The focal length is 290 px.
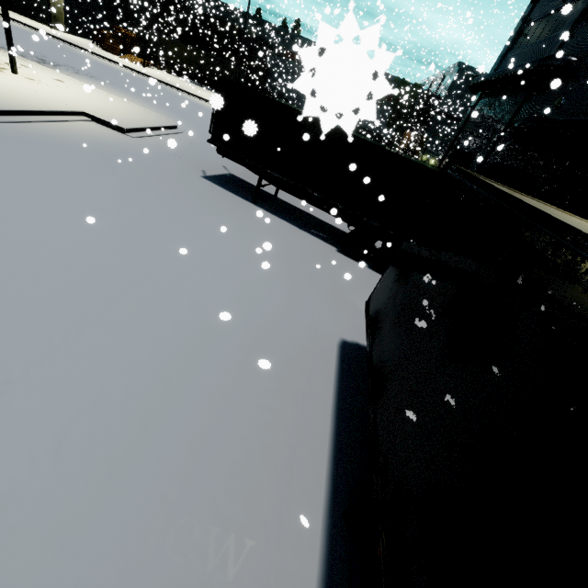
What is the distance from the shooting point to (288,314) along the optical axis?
6875 mm

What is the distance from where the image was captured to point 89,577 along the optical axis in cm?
273

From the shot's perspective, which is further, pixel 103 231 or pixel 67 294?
pixel 103 231

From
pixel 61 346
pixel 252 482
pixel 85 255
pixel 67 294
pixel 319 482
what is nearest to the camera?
pixel 252 482

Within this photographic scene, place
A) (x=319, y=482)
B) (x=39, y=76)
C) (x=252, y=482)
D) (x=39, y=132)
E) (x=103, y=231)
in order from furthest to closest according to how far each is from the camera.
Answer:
(x=39, y=76) → (x=39, y=132) → (x=103, y=231) → (x=319, y=482) → (x=252, y=482)

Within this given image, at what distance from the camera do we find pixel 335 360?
20.2 ft

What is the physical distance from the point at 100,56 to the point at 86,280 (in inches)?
1487

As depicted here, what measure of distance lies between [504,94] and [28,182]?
25.7 m

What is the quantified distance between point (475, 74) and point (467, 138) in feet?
122

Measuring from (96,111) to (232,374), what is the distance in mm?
15531

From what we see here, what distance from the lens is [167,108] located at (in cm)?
2117

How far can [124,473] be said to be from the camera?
344 cm

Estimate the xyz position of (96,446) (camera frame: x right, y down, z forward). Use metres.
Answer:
(-2.39, 1.84, 3.56)

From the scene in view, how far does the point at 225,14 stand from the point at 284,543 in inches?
2670

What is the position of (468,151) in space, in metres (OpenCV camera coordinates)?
(12.60, -10.34, 21.28)

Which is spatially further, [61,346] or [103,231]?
[103,231]

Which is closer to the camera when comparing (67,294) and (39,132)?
(67,294)

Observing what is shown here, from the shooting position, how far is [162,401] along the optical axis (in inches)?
167

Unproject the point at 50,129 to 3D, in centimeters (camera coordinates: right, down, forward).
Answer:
(-905, -614, 1095)

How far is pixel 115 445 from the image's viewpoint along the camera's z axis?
3.62m

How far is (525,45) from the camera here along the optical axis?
18938 mm

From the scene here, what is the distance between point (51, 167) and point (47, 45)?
92.3ft

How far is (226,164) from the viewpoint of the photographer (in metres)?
15.0
